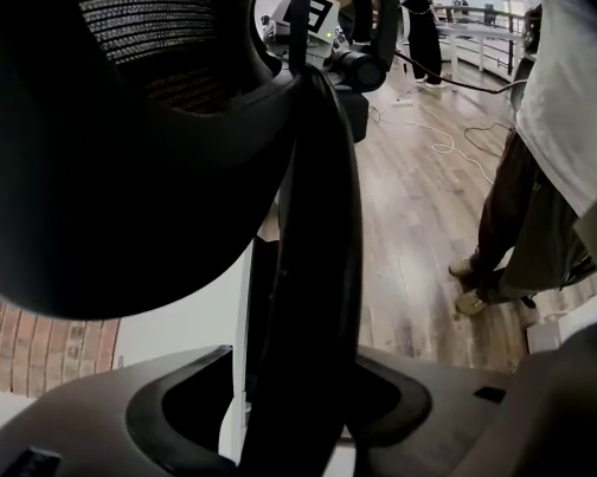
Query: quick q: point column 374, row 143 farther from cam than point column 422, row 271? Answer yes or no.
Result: Yes
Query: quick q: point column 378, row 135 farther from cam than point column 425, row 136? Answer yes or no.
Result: Yes
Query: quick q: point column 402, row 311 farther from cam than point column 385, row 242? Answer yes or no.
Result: No
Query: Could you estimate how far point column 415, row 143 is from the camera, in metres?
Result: 1.41 m
